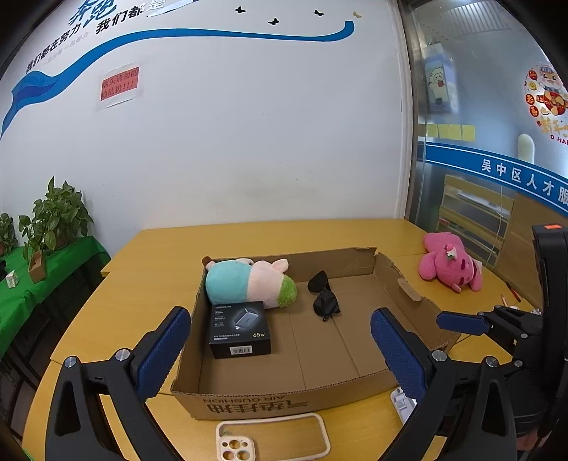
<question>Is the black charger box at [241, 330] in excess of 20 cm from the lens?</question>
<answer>yes</answer>
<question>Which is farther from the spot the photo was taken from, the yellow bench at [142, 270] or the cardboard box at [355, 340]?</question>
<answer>The yellow bench is deeper.</answer>
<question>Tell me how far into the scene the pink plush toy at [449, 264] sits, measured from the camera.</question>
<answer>The depth is 46.5 cm.</answer>
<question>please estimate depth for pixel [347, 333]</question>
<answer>Around 37.7 cm.</answer>
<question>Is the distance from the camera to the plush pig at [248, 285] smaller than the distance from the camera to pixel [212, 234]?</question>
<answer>yes</answer>
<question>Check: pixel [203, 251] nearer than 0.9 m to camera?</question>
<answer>yes</answer>
